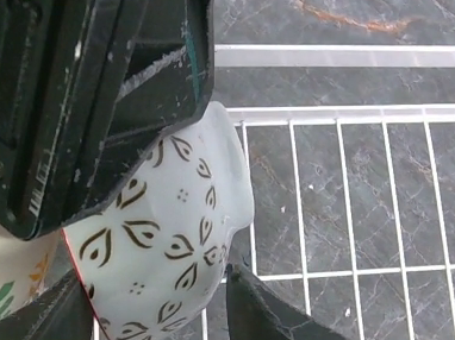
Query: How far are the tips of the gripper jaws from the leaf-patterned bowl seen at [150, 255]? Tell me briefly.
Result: roughly 0.026 m
